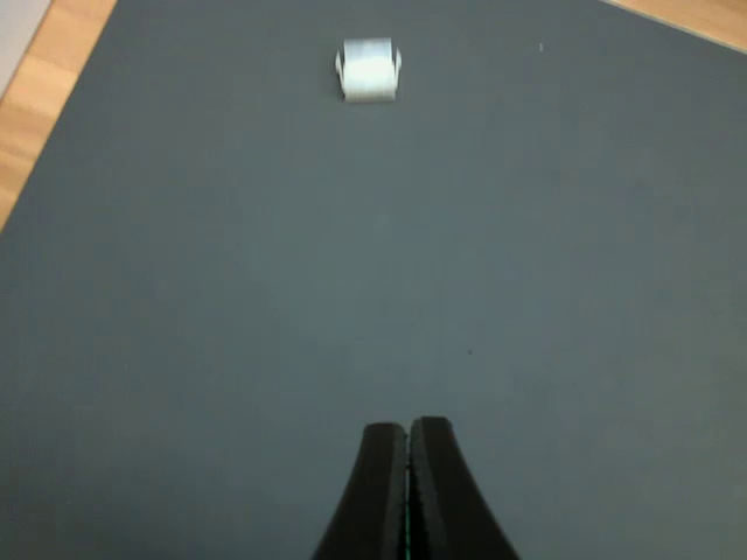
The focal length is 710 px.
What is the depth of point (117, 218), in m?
0.335
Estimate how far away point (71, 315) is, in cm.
32.7
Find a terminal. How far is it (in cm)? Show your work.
Position in the image: (369, 70)
Edges: (336, 71), (399, 68)
Apparent span = √((399 − 336)² + (71 − 68)²) = 63 px
Actual span ≈ 3.0 cm
Depth = focal length × actual span / apparent span = 710 × 3.0 / 63 = 33.8 cm
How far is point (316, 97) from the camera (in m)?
0.345
